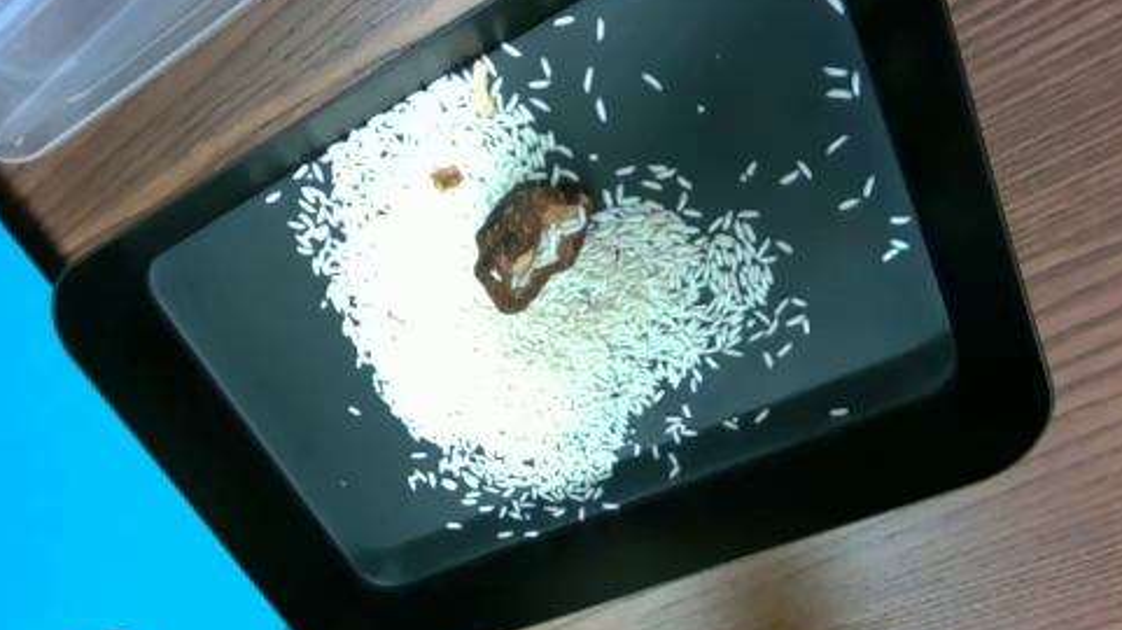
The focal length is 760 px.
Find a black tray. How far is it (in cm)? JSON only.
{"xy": [187, 302], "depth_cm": 27.9}
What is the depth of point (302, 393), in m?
0.290
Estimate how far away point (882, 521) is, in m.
0.286
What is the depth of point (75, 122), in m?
0.251
